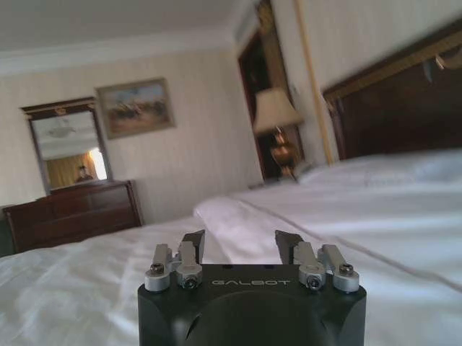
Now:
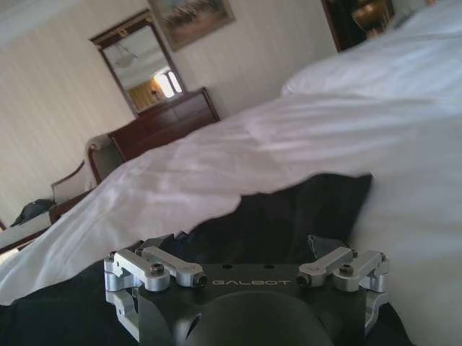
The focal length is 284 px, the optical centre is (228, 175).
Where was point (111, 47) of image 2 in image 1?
[43, 120]
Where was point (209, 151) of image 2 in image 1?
[68, 292]
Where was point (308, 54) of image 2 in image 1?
[236, 170]
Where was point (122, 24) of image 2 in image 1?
[62, 103]
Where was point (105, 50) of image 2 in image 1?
[34, 121]
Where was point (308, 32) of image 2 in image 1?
[238, 152]
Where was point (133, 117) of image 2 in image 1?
[44, 194]
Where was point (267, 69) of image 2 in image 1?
[197, 175]
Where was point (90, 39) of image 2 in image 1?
[22, 107]
